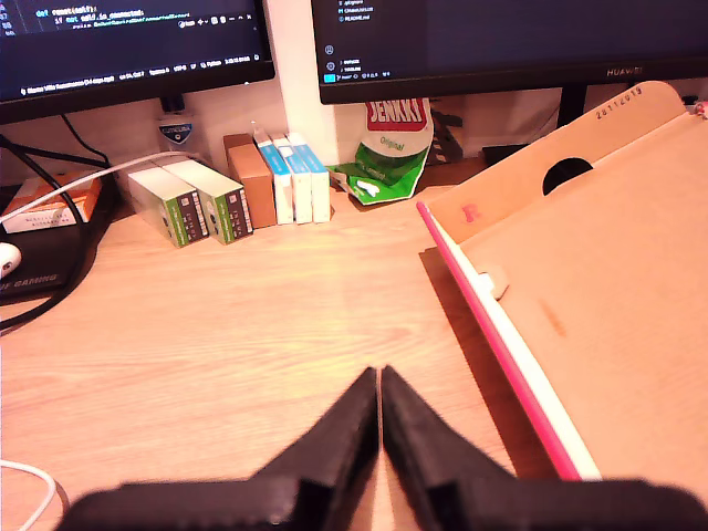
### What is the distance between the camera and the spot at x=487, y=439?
Roughly 26.4 cm from the viewpoint.

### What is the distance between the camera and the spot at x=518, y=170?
Roughly 38.8 cm from the viewpoint.

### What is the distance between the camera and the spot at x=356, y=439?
Roughly 9.2 cm from the viewpoint.

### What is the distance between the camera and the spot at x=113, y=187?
Roughly 55.7 cm from the viewpoint.

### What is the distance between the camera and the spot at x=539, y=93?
Roughly 59.8 cm from the viewpoint.

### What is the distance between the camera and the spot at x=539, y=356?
Roughly 28.2 cm from the viewpoint.

